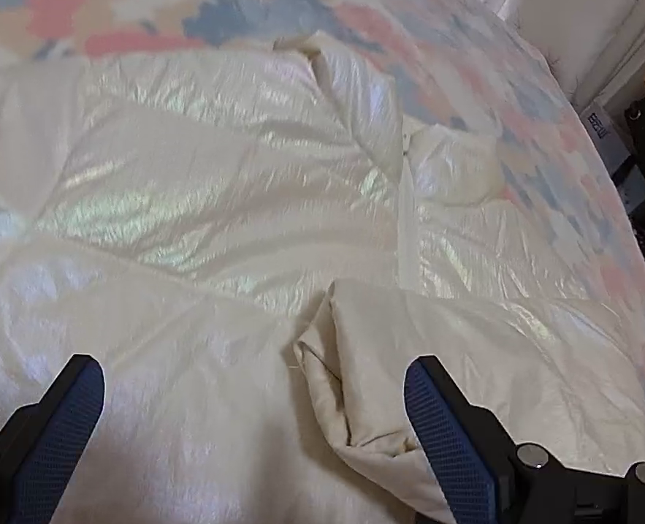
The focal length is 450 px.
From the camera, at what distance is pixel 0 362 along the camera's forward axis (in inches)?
5.01

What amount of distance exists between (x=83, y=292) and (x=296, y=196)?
0.425 feet

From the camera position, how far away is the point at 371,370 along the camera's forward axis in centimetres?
19.7

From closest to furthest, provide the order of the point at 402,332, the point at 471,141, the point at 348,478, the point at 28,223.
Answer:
the point at 28,223 → the point at 348,478 → the point at 402,332 → the point at 471,141

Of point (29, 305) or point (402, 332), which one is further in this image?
point (402, 332)

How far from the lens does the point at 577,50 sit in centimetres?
100.1

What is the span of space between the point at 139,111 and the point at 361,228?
146mm

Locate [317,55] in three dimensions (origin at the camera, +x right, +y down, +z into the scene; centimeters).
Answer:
(0.0, -13.6, 27.9)

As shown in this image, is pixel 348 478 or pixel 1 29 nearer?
pixel 348 478

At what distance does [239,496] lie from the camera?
15.6 cm

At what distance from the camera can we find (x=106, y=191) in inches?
7.47

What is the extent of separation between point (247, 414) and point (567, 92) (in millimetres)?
1284

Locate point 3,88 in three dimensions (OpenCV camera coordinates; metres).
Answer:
(-0.168, -0.094, 0.184)

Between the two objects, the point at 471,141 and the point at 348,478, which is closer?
the point at 348,478

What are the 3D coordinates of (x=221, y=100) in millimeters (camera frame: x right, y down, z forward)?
(-57, -94, 246)

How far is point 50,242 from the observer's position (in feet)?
0.53

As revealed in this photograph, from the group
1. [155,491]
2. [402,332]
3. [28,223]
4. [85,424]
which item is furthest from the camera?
[402,332]

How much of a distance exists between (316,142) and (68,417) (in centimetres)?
22.6

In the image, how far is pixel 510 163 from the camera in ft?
1.75

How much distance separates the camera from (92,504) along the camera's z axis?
4.90 inches

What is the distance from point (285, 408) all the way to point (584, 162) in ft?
2.51

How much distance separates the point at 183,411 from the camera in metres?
0.16

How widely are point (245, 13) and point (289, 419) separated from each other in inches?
15.01
